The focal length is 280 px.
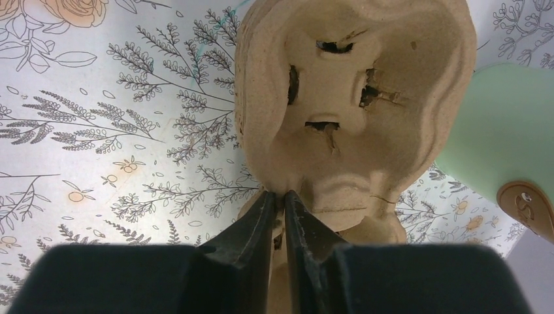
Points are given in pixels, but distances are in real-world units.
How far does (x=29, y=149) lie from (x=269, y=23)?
17.1 centimetres

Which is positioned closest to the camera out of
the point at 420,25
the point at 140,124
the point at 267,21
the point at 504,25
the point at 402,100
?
the point at 267,21

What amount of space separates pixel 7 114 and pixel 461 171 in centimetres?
31.1

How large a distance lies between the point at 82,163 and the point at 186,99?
80 millimetres

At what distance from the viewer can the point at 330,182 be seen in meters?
0.142

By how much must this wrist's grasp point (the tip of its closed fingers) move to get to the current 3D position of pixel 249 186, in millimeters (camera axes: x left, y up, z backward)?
(23, -2, -72)

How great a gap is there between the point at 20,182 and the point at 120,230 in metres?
0.068

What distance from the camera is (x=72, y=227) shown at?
0.658 feet

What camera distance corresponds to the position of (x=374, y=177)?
0.496 ft

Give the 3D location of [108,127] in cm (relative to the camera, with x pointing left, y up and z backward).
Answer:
(10.8, 2.1, -17.7)

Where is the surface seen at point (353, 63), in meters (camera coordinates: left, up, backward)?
(-0.039, 0.051, -0.147)

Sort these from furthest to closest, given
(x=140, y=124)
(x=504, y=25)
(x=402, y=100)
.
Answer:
(x=504, y=25) → (x=140, y=124) → (x=402, y=100)

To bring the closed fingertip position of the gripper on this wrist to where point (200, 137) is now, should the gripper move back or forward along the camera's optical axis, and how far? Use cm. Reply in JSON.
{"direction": "forward", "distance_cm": 4.5}

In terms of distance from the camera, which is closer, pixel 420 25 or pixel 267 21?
pixel 267 21

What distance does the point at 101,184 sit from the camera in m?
0.192

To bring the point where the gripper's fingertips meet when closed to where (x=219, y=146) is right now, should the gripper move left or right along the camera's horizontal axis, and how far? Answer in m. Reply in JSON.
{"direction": "left", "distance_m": 0.042}

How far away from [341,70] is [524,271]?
0.439 metres

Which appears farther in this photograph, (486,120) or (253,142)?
(486,120)

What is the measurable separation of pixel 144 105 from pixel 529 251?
1.581ft

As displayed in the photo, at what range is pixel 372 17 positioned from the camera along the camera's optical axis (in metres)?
0.114

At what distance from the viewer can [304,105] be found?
6.22 inches

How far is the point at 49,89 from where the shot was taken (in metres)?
0.161

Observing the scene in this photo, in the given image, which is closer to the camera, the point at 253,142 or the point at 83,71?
the point at 253,142

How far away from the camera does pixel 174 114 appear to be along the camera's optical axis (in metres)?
0.184

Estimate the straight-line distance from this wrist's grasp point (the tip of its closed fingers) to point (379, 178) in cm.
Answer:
5.5

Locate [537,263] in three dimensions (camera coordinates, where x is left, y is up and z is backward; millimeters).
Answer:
(-352, -140, -381)

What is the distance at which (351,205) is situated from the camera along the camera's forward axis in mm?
150
